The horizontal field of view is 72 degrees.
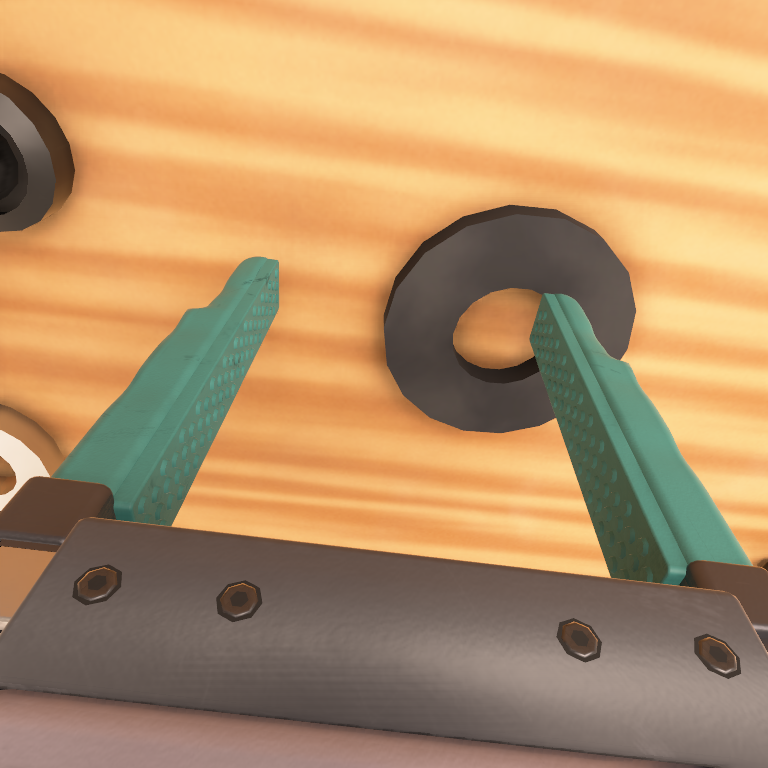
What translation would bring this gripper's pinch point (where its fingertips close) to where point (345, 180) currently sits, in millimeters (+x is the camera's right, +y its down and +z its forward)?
(-20, -39, 2)

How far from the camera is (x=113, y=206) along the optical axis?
172mm

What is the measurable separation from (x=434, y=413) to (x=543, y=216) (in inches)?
3.30

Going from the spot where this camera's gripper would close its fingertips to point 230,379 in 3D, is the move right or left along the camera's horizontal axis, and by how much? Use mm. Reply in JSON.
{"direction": "left", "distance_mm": 43}

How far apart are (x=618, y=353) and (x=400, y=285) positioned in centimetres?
8.6

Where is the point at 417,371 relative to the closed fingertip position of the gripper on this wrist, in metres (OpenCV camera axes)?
(0.005, 0.022, 0.032)

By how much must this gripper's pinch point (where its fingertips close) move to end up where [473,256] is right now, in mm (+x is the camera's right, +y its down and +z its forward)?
(22, -15, 6)

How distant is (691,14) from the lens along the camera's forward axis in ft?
0.471

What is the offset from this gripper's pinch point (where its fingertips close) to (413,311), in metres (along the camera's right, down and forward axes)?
(0.003, 0.001, 0.018)

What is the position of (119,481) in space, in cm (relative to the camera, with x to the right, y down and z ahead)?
(-4.1, 1.5, 8.1)

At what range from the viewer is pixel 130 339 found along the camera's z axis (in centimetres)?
20.1

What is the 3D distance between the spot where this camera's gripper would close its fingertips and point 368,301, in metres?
0.030

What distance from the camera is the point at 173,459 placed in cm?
9.2

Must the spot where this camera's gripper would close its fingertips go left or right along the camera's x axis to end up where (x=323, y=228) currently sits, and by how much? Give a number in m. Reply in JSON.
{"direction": "left", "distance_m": 0.028}

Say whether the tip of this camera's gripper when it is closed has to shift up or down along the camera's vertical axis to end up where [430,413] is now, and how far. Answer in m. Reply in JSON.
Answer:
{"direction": "down", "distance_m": 0.038}

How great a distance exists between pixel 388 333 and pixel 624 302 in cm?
8.3

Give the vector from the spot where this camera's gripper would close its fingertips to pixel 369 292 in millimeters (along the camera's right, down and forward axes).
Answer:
(-13, -7, 24)

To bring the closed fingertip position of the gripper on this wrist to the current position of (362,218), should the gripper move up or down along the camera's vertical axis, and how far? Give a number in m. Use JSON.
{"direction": "up", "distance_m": 0.029}

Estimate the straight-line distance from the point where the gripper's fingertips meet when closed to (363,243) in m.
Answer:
0.030

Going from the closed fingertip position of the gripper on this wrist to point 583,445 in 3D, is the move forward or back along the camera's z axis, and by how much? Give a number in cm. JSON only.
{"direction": "back", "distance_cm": 4.9}
